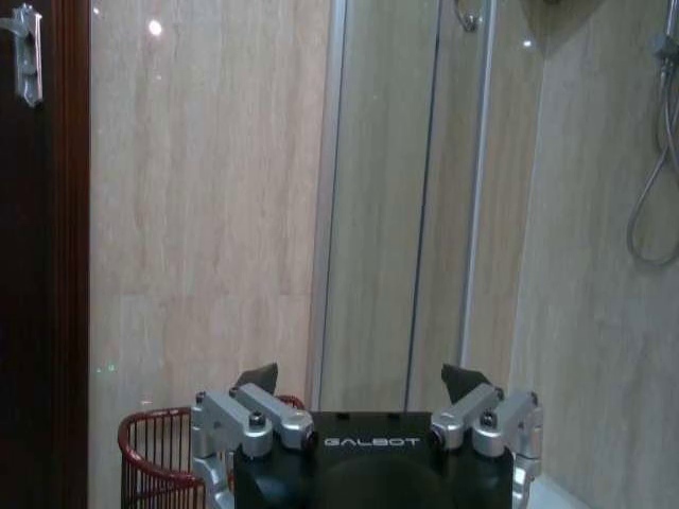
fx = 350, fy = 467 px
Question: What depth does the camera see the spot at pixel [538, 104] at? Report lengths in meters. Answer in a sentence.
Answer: In this image, the depth of the spot at pixel [538, 104] is roughly 1.263 m.

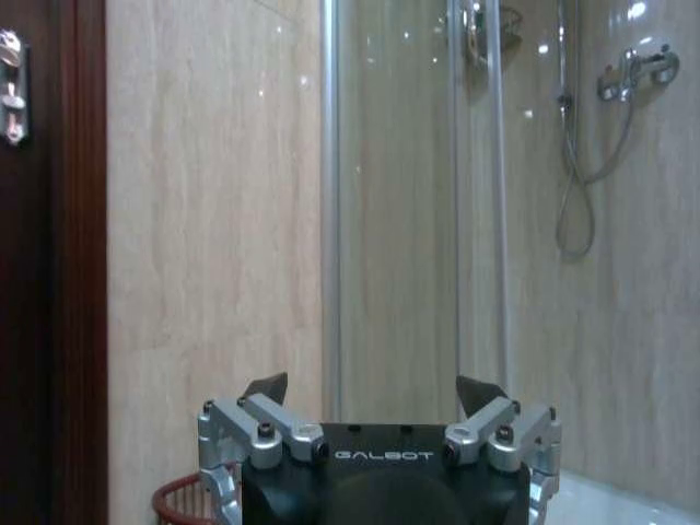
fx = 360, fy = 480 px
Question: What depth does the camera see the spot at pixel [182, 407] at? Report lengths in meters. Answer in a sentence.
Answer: In this image, the depth of the spot at pixel [182, 407] is roughly 0.720 m.

